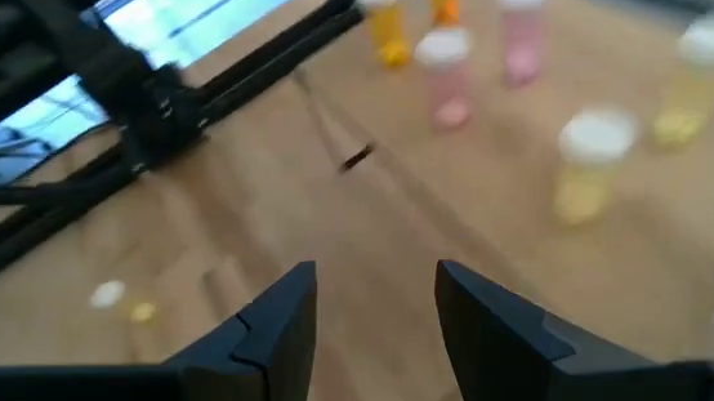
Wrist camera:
Relative to the camera, the spot at (223, 328) sits at a depth of 2.7 in.
The Euclidean distance from the spot at (304, 204) to the spot at (342, 277) measures 4.2 in.
The spot at (304, 204) appears at a camera distance of 18.7 in.
